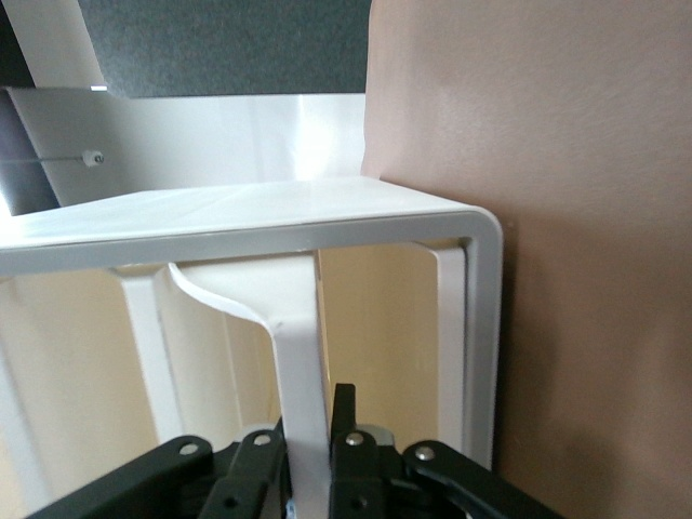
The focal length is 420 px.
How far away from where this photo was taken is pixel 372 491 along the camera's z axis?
0.09 meters

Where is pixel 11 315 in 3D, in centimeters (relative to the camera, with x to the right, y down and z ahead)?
(-14.8, 2.2, 18.2)

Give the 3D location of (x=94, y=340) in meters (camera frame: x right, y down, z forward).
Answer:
(-0.140, 0.042, 0.229)

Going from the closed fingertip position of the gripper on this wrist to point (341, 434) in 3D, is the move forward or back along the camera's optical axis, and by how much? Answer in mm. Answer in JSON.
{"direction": "back", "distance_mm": 41}

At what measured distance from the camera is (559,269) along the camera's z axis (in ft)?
0.49

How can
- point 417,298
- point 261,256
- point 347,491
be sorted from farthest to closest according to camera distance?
point 417,298 > point 261,256 > point 347,491

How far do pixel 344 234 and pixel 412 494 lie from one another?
0.10 meters

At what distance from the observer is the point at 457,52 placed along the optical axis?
23.7 cm

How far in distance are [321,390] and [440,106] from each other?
215 millimetres

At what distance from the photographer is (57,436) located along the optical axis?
0.669 ft

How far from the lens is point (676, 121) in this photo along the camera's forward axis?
0.327 ft

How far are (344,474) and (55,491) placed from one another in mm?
186

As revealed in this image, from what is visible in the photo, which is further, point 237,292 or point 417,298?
point 417,298

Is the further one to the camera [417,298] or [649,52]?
[417,298]

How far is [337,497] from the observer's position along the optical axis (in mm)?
88

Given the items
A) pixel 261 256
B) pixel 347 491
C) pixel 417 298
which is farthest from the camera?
pixel 417 298

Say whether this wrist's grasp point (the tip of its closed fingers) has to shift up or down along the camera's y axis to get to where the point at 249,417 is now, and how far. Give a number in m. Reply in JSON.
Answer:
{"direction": "down", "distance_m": 0.055}

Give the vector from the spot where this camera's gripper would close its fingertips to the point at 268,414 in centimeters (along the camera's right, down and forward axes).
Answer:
(-5.8, 6.6, 19.2)

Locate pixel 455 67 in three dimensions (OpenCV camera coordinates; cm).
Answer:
(6.1, -11.3, 24.0)

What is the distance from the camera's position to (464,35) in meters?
0.23

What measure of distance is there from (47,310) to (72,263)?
5.3cm

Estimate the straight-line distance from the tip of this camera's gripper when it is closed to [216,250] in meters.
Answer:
0.08

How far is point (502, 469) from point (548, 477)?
0.05m

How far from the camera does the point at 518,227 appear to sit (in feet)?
0.59

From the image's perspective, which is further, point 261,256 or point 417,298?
point 417,298

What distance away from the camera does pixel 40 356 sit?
0.20 metres
